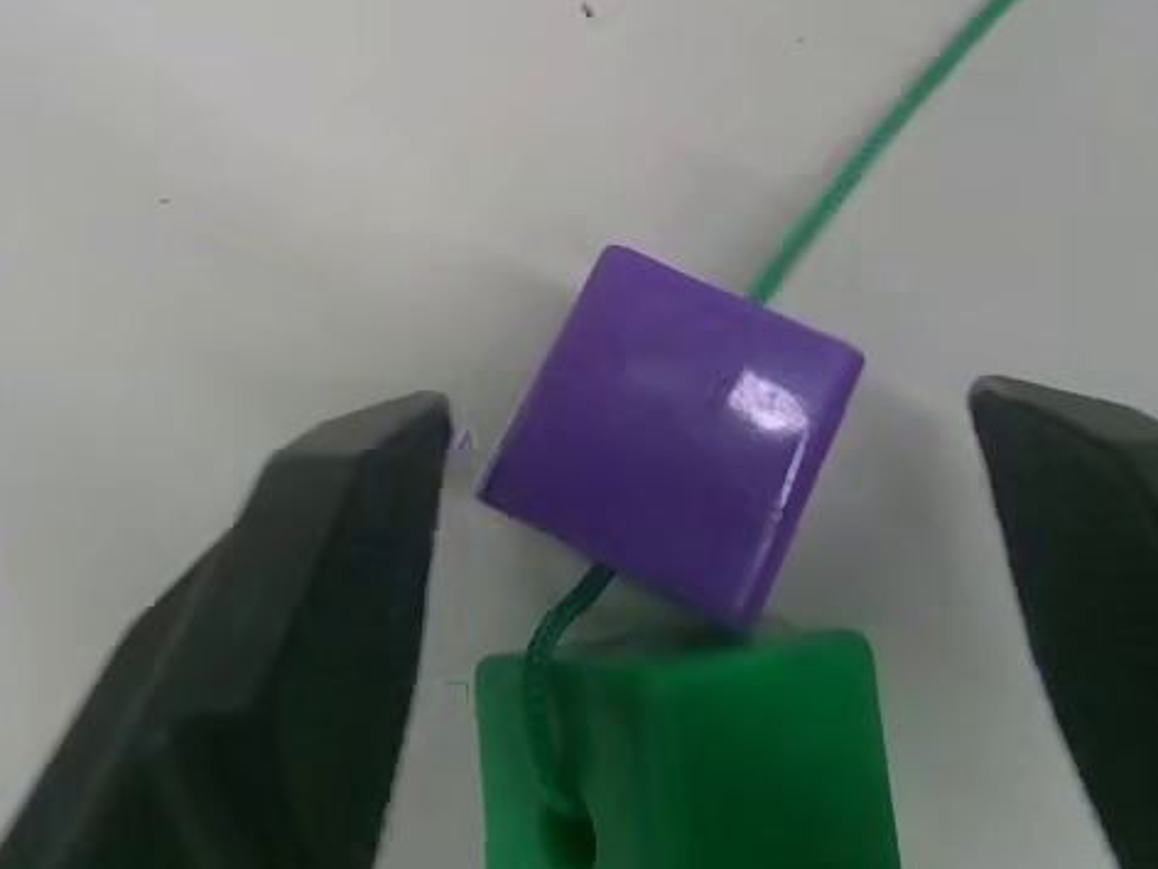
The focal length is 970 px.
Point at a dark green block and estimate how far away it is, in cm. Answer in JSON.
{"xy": [690, 774], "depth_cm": 7.8}
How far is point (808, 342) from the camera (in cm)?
9.7
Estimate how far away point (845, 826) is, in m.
0.08
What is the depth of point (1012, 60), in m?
0.12
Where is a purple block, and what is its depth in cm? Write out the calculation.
Position in the image: (675, 430)
Edge pixels: (606, 566), (729, 293)
Apparent size = √((729 - 606)² + (566 - 293)²) = 299 px
Physical size ≈ 3.0 cm
Distance from the camera = focal length · physical size / apparent size = 970 · 3.0 / 299 = 9.7 cm
